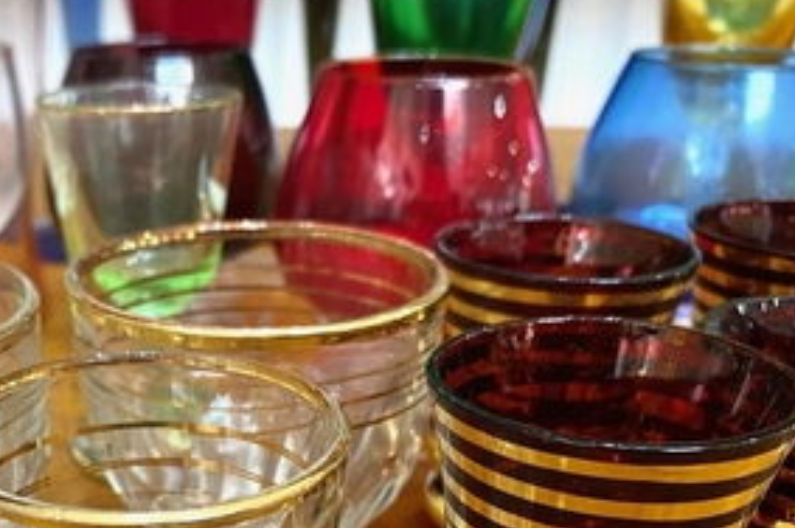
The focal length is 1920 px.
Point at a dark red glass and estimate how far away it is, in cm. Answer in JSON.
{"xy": [419, 147], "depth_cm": 50.5}
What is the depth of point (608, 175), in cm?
52.6
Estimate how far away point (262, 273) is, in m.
0.461
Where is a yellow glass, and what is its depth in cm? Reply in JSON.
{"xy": [734, 21], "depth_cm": 60.8}
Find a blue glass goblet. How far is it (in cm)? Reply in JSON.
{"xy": [712, 133], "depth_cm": 50.6}
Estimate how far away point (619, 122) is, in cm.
52.1
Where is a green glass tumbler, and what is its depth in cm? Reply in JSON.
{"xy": [459, 26], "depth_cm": 60.9}
